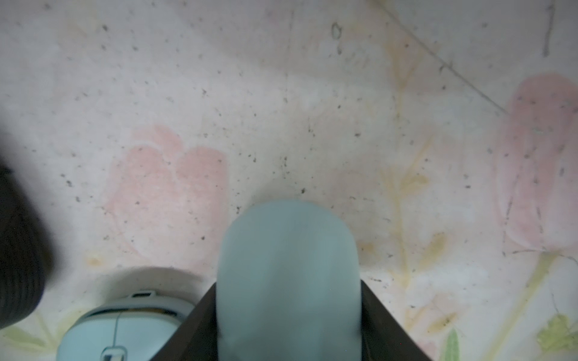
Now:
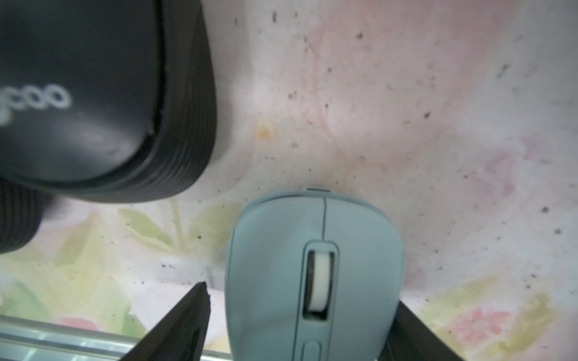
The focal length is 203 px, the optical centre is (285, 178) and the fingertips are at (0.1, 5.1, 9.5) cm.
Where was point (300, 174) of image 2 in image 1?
[130, 282]
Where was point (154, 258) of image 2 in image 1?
[33, 358]
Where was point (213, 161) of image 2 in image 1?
[61, 283]
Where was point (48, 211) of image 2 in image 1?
out of view
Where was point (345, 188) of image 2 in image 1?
[168, 287]
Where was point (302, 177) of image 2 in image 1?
[133, 284]
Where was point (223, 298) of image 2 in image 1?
out of view
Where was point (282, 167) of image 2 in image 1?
[115, 280]
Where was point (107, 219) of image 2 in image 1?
out of view
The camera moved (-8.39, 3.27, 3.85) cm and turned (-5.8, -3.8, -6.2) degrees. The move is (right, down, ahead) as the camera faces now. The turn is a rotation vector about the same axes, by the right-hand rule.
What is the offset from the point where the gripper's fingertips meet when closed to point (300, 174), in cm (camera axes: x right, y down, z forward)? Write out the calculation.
Match in image 1: (130, 282)
Lens distortion: small
With the camera's turn undone = (130, 282) rotated by (5.8, 3.8, 6.2) degrees = (148, 238)
Shift in x = 148 − 300 = -152 px
Pixels from centre = 148 − 285 = -137 px
Depth = (focal length × move right − pixels from centre × move ahead) ÷ shift = (203 × (-8.39) − (-137) × 3.85) ÷ (-152) = (-1703.17 − (-527.45)) ÷ (-152) = -1175.72 ÷ (-152) = 7.7 cm
Right of the camera = (x − centre x) × depth ÷ focal length = (300 − 285) × 7.7 ÷ 203 = 0.6 cm
Down from the camera = (y − centre y) × depth ÷ focal length = (174 − 178) × 7.7 ÷ 203 = -0.2 cm
From the fingertips = (right, down, depth) − fingertips = (0.6, -0.2, 7.7) − (0.1, 5.1, 9.5) = (0.5, -5.3, -1.8) cm
Between the fingers? no
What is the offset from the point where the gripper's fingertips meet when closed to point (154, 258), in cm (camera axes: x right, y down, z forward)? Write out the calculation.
Match in image 1: (33, 358)
Lens distortion: small
With the camera's turn undone = (33, 358) rotated by (5.8, 3.8, 6.2) degrees = (66, 290)
Shift in x = 66 − 154 = -88 px
Pixels from centre = 66 − 285 = -219 px
Depth = (focal length × move right − pixels from centre × move ahead) ÷ shift = (203 × (-8.39) − (-219) × 3.85) ÷ (-88) = (-1703.17 − (-843.15)) ÷ (-88) = -860.02 ÷ (-88) = 9.8 cm
Right of the camera ≈ -6.3 cm
Down from the camera ≈ 3.6 cm
From the fingertips = (right, down, depth) − fingertips = (-6.3, 3.6, 9.8) − (0.1, 5.1, 9.5) = (-6.4, -1.5, 0.3) cm
Between the fingers? no
